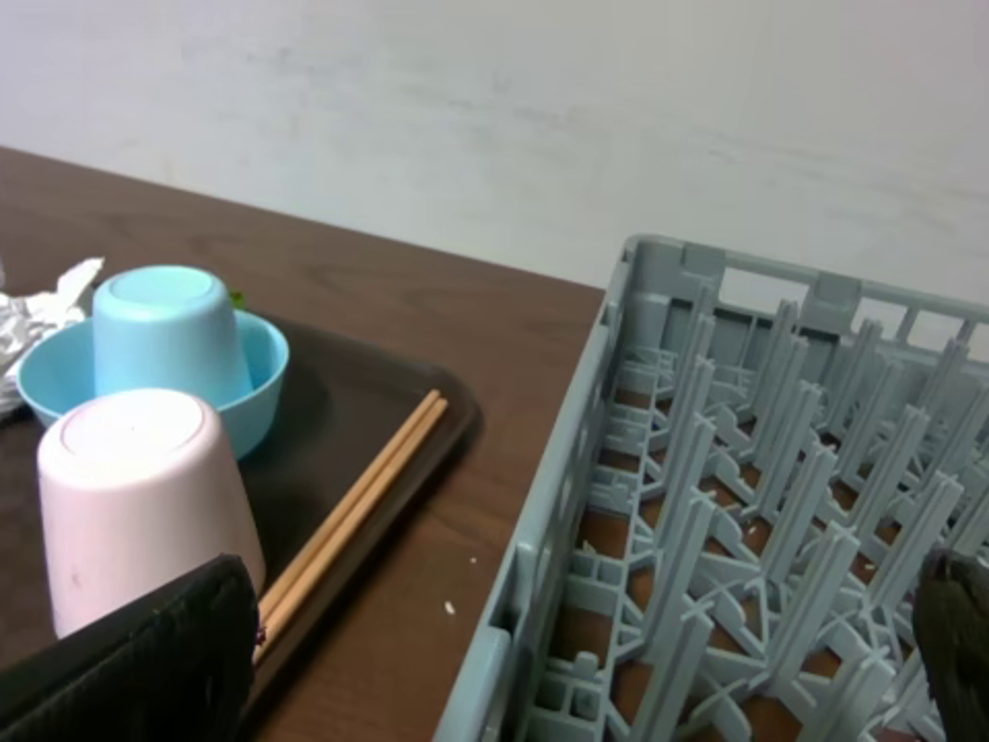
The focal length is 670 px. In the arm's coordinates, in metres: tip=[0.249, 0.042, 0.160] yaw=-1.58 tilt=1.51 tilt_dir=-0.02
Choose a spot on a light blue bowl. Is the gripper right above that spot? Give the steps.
Light blue bowl: at (56, 374)
Where the gripper would land: below the picture
Gap right in the picture ≈ -0.235 m
Gap up in the picture ≈ 0.208 m
Picture right, in the arm's axes = (cos(yaw), sin(yaw)) = (cos(-1.58), sin(-1.58)) = (-0.009, -1.000)
Picture up, in the arm's axes = (-sin(yaw), cos(yaw)) = (1.000, -0.009)
Move = gap right × picture right + gap up × picture up = -0.235 × (-0.009, -1.000) + 0.208 × (1.000, -0.009) = (0.210, 0.233) m
Target = tip + move = (0.249, 0.042) + (0.210, 0.233) = (0.459, 0.275) m
Distance to move = √(0.210² + 0.233²) = 0.314 m
Lined up (within 0.02 m)? 0.314 ≥ 0.02, so no
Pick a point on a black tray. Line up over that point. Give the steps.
Black tray: at (355, 390)
Where the gripper would land: below the picture
Gap right in the picture ≈ -0.117 m
Gap up in the picture ≈ 0.290 m
Picture right, in the arm's axes = (cos(yaw), sin(yaw)) = (cos(-1.58), sin(-1.58)) = (-0.009, -1.000)
Picture up, in the arm's axes = (-sin(yaw), cos(yaw)) = (1.000, -0.009)
Move = gap right × picture right + gap up × picture up = -0.117 × (-0.009, -1.000) + 0.290 × (1.000, -0.009) = (0.291, 0.114) m
Target = tip + move = (0.249, 0.042) + (0.291, 0.114) = (0.540, 0.156) m
Distance to move = √(0.291² + 0.114²) = 0.313 m
Lined up already (within 0.02 m)? 0.313 ≥ 0.02, so no
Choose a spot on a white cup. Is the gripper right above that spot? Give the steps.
White cup: at (145, 497)
Where the gripper would land: below the picture
Gap right in the picture ≈ -0.129 m
Gap up in the picture ≈ 0.101 m
Picture right, in the arm's axes = (cos(yaw), sin(yaw)) = (cos(-1.58), sin(-1.58)) = (-0.009, -1.000)
Picture up, in the arm's axes = (-sin(yaw), cos(yaw)) = (1.000, -0.009)
Move = gap right × picture right + gap up × picture up = -0.129 × (-0.009, -1.000) + 0.101 × (1.000, -0.009) = (0.102, 0.128) m
Target = tip + move = (0.249, 0.042) + (0.102, 0.128) = (0.351, 0.170) m
Distance to move = √(0.102² + 0.128²) = 0.164 m
Lined up (within 0.02 m)? 0.164 ≥ 0.02, so no
